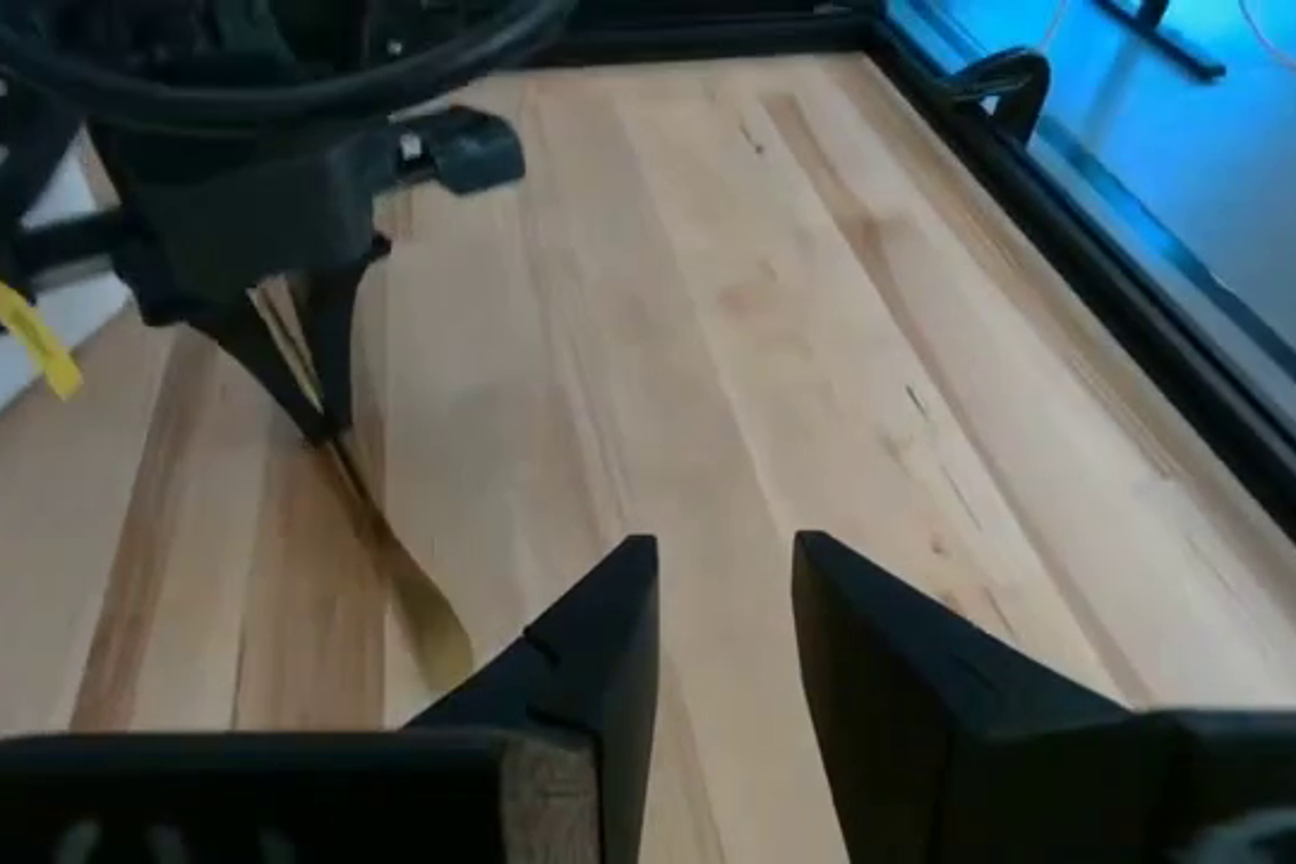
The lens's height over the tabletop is 232 mm.
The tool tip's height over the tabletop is 137 mm.
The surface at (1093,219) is 19 mm above the tabletop.
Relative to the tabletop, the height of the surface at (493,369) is 0 mm.
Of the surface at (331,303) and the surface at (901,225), the surface at (901,225) is lower.
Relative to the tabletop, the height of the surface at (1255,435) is 16 mm.
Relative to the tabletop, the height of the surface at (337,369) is 18 mm.
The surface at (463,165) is 82 mm above the tabletop.
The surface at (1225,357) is 18 mm above the tabletop.
